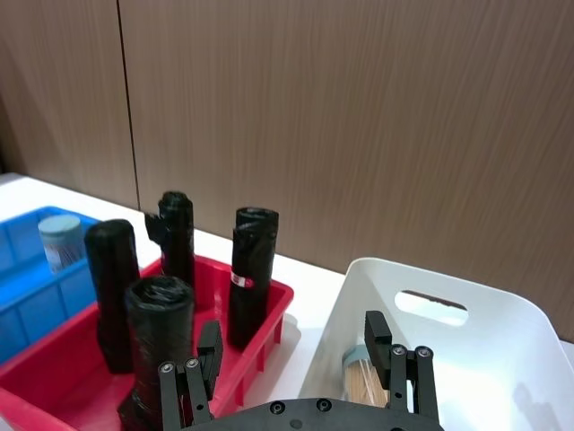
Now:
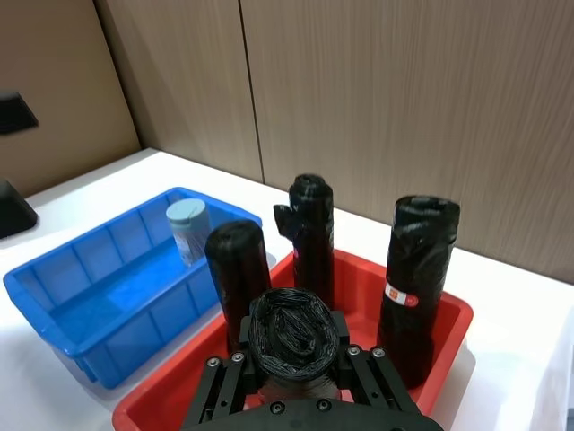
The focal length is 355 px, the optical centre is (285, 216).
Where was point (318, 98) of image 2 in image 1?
[190, 137]
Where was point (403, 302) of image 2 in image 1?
[243, 284]
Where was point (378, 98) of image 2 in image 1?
[237, 141]
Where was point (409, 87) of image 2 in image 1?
[258, 135]
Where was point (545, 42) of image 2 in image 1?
[338, 115]
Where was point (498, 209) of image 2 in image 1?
[322, 228]
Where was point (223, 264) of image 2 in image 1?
[99, 249]
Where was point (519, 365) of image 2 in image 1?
hidden
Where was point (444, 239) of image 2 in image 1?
[268, 235]
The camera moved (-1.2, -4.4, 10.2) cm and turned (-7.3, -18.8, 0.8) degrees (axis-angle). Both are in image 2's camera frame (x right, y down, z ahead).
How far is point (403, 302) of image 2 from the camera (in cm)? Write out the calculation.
Same point in image 1: (243, 284)
Lens distortion: small
Corrected for the turn = (243, 284) rotated by (7.3, 18.8, -0.8) degrees = (361, 238)
Disparity in y = 238 - 302 = -64 px
Pixels from centre = 238 - 216 = 22 px
Depth = (focal length * move down - pixels from centre * move ahead) / disparity = (355 * (-4.4) - 22 * 10.2) / (-64) = (-1562 - 224.4) / (-64) = -1786.4 / (-64) = 27.9 cm
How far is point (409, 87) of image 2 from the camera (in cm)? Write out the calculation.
Same point in image 1: (258, 135)
Lens distortion: small
Corrected for the turn = (258, 135) rotated by (7.3, 18.8, -0.8) degrees = (376, 82)
Disparity in x = 376 - 409 = -33 px
Pixels from centre = 376 - 285 = 91 px
Depth = (focal length * move right - pixels from centre * move ahead) / disparity = (355 * (-1.2) - 91 * 10.2) / (-33) = (-426 - 928.2) / (-33) = -1354.2 / (-33) = 41.0 cm
